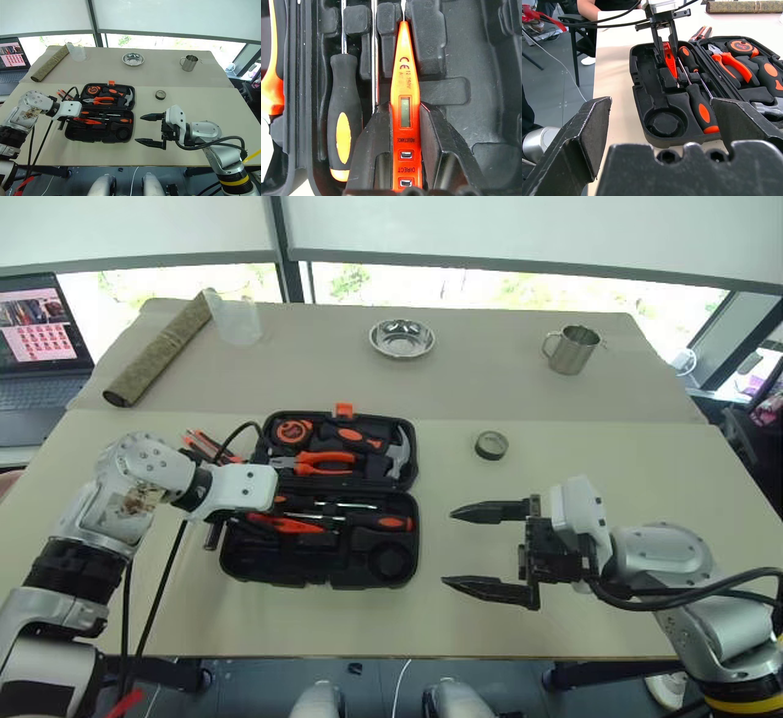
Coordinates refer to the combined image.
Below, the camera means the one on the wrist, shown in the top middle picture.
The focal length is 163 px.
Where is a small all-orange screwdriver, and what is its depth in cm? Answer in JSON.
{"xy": [401, 53], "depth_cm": 9.6}
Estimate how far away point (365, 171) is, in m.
0.055
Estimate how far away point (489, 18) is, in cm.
10.7
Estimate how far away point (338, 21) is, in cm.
11.6
